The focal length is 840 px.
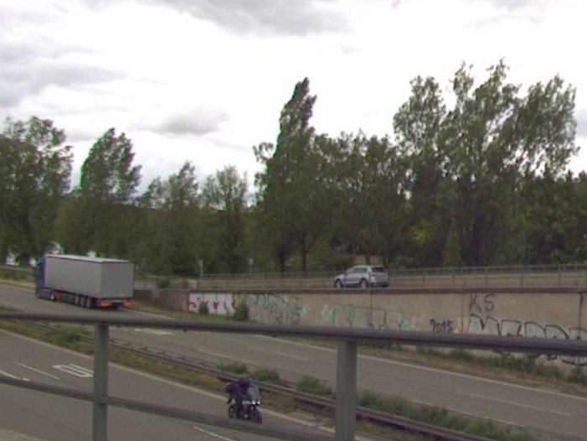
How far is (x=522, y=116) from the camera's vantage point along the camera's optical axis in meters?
61.6

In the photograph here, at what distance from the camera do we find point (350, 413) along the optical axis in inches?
1176

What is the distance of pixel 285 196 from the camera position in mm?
72581

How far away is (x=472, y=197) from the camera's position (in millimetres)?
67308

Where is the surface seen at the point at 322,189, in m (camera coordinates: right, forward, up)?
(2.50, 69.49, 2.46)

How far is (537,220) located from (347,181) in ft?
55.2

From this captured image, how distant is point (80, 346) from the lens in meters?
48.8

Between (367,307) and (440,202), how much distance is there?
38.0ft

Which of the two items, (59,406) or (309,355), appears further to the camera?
(309,355)

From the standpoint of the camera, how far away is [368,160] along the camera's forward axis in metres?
65.7

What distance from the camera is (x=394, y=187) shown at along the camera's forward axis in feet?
215

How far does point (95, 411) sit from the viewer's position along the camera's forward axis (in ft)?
109

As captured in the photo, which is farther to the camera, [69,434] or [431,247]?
[431,247]

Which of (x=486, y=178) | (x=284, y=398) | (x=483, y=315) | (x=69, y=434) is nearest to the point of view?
(x=69, y=434)

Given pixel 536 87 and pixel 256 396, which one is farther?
pixel 536 87

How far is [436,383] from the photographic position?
1566 inches

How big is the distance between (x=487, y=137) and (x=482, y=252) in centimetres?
1167

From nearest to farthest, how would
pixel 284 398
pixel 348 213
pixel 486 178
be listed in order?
pixel 284 398 < pixel 486 178 < pixel 348 213

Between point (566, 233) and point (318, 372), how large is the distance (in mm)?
18786

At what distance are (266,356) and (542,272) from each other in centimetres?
1814

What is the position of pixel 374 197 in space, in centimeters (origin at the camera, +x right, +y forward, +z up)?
(625, 6481, 175)

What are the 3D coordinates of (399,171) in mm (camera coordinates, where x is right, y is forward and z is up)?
(8327, 65993, 3780)

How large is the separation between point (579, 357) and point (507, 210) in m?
23.4
